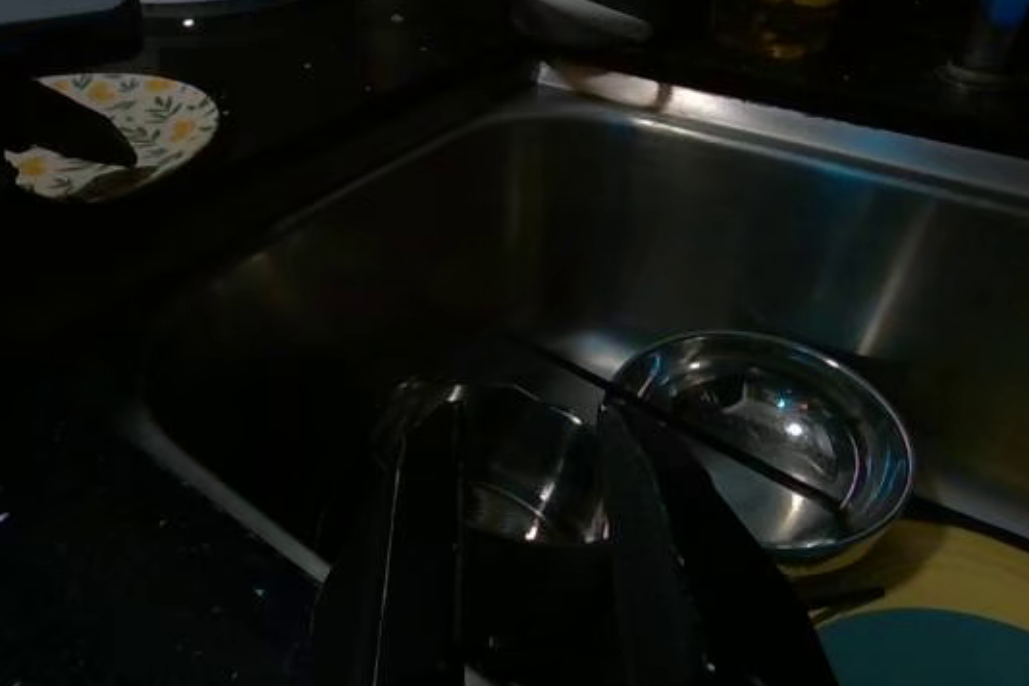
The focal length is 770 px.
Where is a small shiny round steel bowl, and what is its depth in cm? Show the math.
Position in the image: (769, 395)
Endpoints: (699, 334), (879, 535)
Apparent size = sqrt((879 - 699)^2 + (535 - 334)^2) = 270 px
Actual size ≈ 15.8 cm
Distance from the camera = focal length * actual size / apparent size = 770 * 15.8 / 270 = 45.1 cm
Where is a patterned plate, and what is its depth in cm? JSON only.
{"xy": [166, 116], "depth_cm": 41.8}
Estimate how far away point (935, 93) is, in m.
0.430
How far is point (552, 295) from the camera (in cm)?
55.5
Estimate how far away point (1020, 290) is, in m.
0.402
